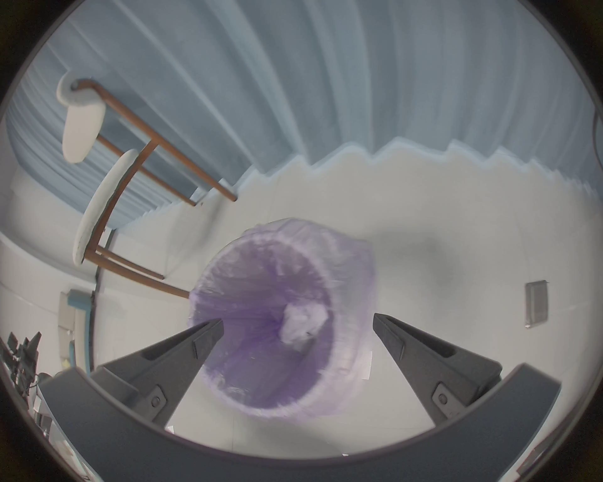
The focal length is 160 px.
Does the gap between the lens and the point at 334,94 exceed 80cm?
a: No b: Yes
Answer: a
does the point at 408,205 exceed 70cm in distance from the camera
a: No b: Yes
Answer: a
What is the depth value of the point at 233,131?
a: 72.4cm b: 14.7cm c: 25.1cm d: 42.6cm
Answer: d
